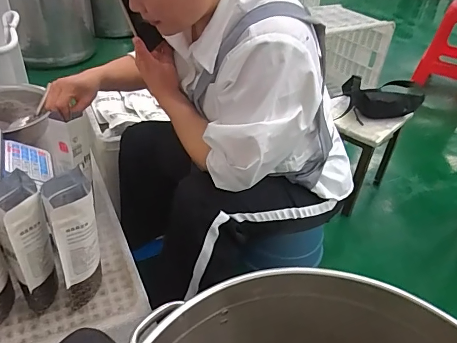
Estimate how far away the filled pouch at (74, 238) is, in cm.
64.3
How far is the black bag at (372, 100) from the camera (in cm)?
128.1
